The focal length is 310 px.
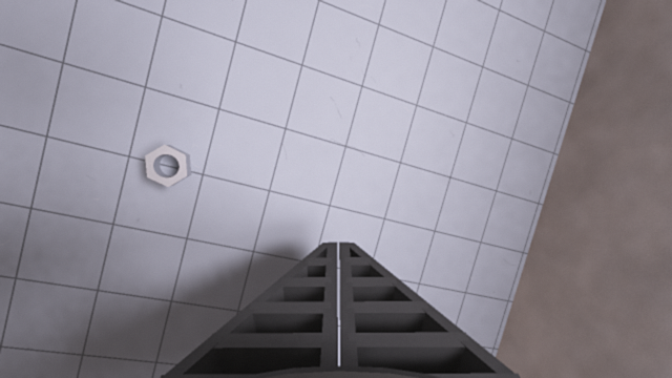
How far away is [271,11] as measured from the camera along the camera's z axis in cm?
11.6

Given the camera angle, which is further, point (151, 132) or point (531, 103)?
point (531, 103)

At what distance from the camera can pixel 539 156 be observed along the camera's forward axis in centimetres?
14.9

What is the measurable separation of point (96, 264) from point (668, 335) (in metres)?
0.297

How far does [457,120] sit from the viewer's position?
13.8 centimetres

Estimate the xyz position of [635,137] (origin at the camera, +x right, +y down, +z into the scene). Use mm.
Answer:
(217, -38, 224)

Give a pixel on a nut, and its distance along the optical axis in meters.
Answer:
(156, 170), 0.109 meters

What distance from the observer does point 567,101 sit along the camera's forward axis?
0.489 ft

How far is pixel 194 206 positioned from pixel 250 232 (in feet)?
0.076

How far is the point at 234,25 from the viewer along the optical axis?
114mm

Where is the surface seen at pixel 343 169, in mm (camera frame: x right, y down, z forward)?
(3, -8, 129)

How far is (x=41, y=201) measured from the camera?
107mm

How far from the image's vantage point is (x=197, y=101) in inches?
4.49

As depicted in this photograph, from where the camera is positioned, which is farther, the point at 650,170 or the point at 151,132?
the point at 650,170

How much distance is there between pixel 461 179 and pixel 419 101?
1.59 inches

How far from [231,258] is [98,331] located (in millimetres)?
54

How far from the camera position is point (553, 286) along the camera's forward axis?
0.834ft

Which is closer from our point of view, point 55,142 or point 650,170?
point 55,142
